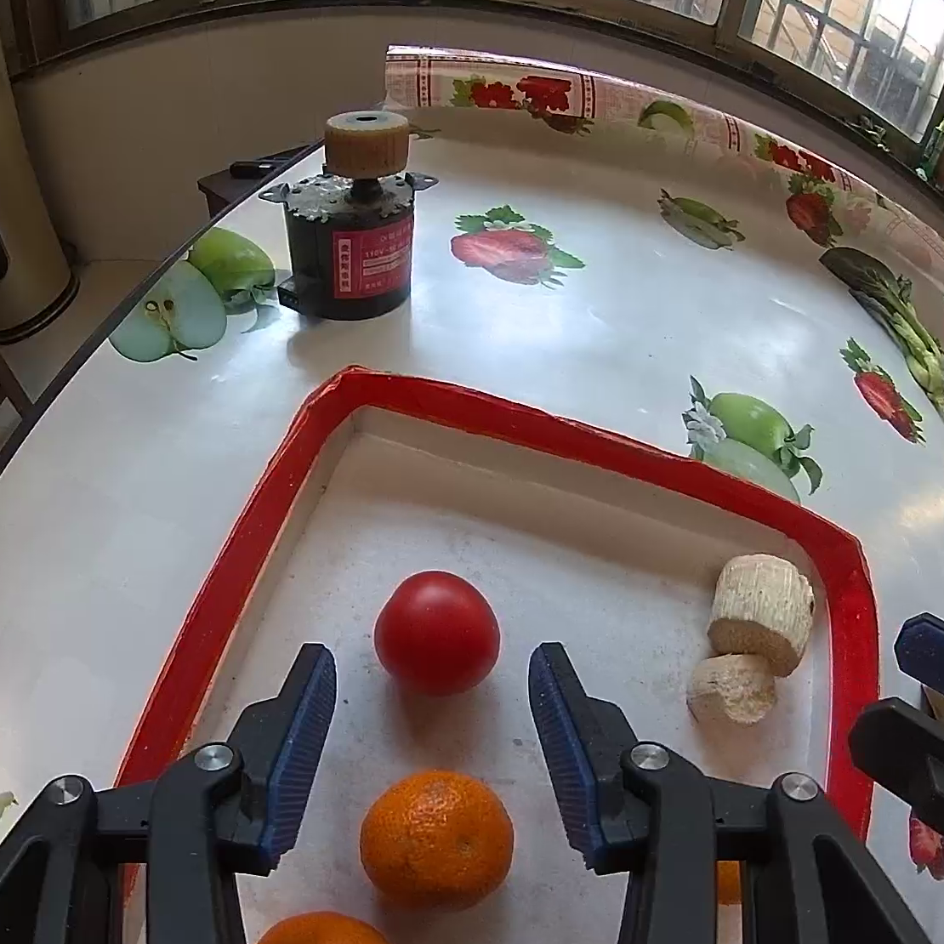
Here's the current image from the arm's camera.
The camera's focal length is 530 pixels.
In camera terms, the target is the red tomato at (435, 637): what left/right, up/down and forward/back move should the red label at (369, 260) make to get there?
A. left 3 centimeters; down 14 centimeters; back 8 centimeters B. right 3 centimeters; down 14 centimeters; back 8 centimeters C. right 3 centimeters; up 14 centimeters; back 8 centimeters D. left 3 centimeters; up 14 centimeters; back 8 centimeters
B

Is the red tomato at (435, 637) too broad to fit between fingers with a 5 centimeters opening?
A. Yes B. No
B

